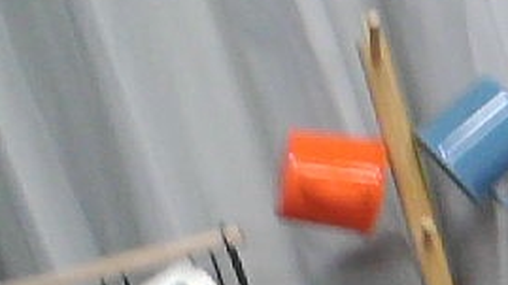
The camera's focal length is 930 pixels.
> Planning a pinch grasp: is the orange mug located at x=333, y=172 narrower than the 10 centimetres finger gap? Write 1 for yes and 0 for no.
1
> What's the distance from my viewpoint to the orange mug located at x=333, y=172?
It's roughly 674 millimetres from the lens.
